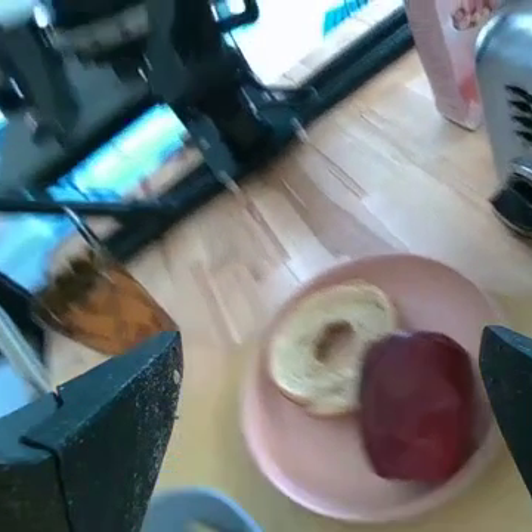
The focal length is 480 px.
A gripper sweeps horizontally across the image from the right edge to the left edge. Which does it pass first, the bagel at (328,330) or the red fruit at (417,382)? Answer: the red fruit
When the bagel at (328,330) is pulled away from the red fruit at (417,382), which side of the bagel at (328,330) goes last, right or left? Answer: right
